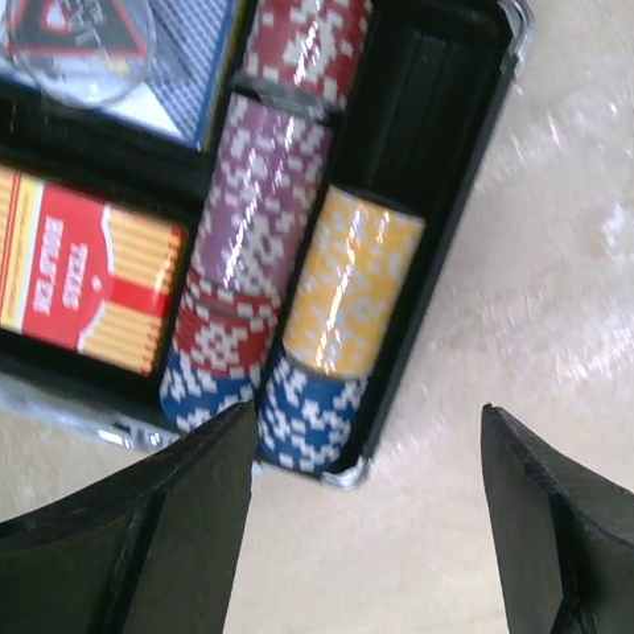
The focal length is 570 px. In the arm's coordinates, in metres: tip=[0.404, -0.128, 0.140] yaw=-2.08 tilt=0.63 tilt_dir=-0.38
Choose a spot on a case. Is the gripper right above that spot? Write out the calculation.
Case: at (445, 45)
Spot straight below the gripper: (395, 335)
Error right in the picture: about 0.017 m
Error up in the picture: about 0.113 m
Picture right, in the arm's axes = (cos(yaw), sin(yaw)) = (cos(-2.08), sin(-2.08)) = (-0.487, -0.873)
Picture up, in the arm's axes = (-sin(yaw), cos(yaw)) = (0.873, -0.487)
Move = error right * picture right + error up * picture up = 0.017 * (-0.487, -0.873) + 0.113 * (0.873, -0.487) = (0.090, -0.070) m
New position = tip + move = (0.404, -0.128) + (0.090, -0.070) = (0.494, -0.198) m
Length of the move = sqrt(0.090^2 + (-0.070)^2) = 0.114 m
Lined up (within 0.02 m)? 0.114 >= 0.02, so no
